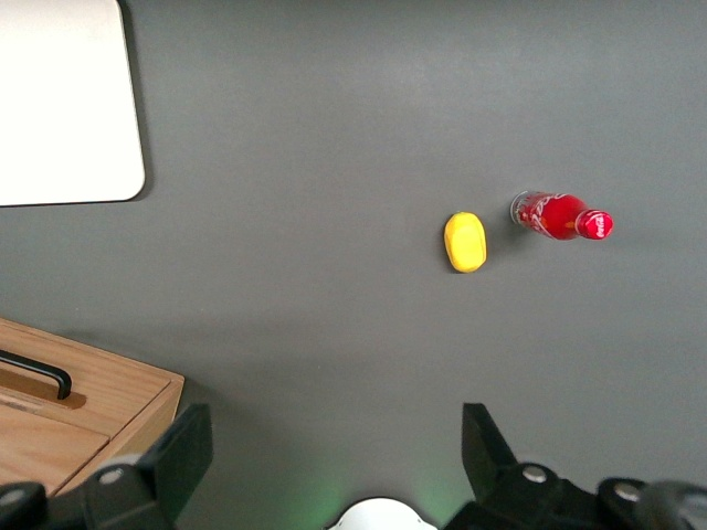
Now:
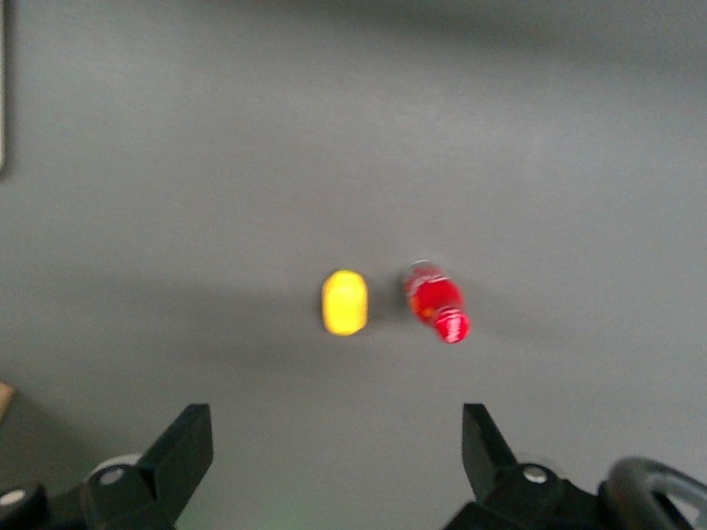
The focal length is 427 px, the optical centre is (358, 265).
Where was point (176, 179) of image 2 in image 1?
[295, 162]
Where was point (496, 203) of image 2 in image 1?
[586, 125]
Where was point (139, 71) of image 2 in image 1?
[249, 72]
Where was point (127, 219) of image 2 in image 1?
[258, 206]
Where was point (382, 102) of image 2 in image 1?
[468, 53]
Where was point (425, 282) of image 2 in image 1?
[550, 200]
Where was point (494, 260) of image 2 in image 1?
[592, 177]
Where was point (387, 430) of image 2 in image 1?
[518, 354]
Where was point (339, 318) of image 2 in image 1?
[465, 256]
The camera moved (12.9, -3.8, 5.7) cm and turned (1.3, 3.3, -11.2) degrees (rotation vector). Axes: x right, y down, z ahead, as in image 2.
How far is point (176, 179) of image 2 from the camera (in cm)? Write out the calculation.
Match in image 1: (295, 162)
Lens distortion: small
With the camera's turn undone = (295, 162) rotated by (-1.3, -3.3, 11.2) degrees = (291, 159)
Shift in x = 291 - 176 = 115 px
Pixels from centre = 291 - 358 = -67 px
Depth = (focal length * move right - pixels from centre * move ahead) / shift = (427 * 12.9 - (-67) * 5.7) / 115 = (5508.3 - (-381.9)) / 115 = 5890.2 / 115 = 51.2 cm
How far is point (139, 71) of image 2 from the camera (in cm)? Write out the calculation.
Match in image 1: (249, 72)
Lens distortion: small
With the camera's turn undone = (249, 72) rotated by (-1.3, -3.3, 11.2) degrees = (263, 61)
Shift in x = 263 - 139 = 124 px
Pixels from centre = 263 - 358 = -95 px
Depth = (focal length * move right - pixels from centre * move ahead) / shift = (427 * 12.9 - (-95) * 5.7) / 124 = (5508.3 - (-541.5)) / 124 = 6049.8 / 124 = 48.8 cm
